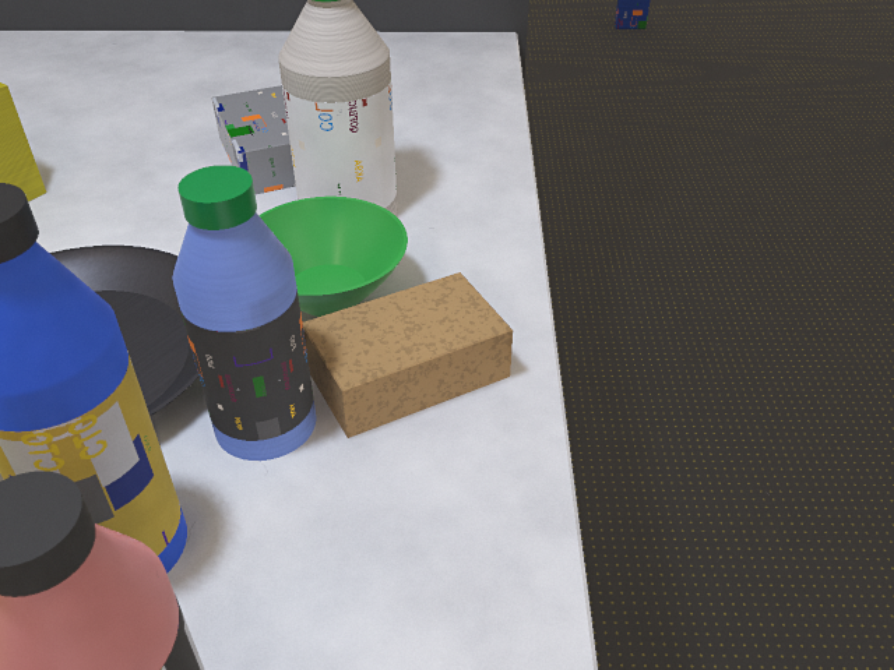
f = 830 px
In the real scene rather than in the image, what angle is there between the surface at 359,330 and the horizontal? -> Around 0 degrees
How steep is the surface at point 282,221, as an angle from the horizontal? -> Around 58 degrees
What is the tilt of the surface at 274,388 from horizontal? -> Around 90 degrees
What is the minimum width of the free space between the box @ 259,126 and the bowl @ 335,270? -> Around 8.7 centimeters
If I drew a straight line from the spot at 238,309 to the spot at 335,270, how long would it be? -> Around 17.2 centimeters
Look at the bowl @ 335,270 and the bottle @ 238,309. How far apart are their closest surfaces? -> Around 2.9 centimeters
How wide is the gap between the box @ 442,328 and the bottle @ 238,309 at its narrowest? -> Around 0.7 centimeters
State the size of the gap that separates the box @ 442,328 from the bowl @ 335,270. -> Around 0.8 centimeters
